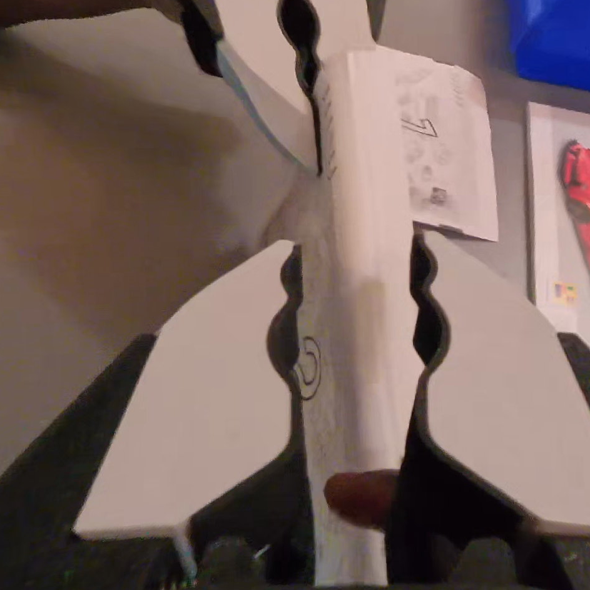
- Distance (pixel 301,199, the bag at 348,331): 7.8 cm
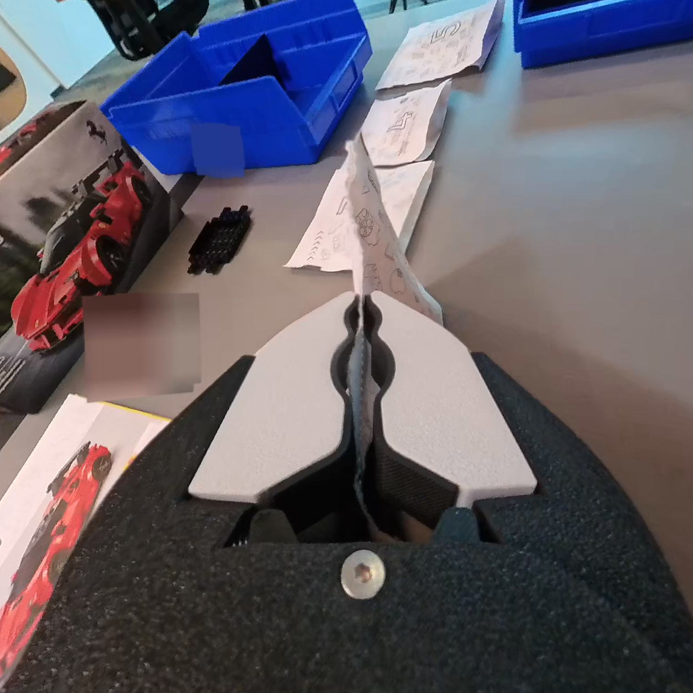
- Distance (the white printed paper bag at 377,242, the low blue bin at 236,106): 32.4 cm
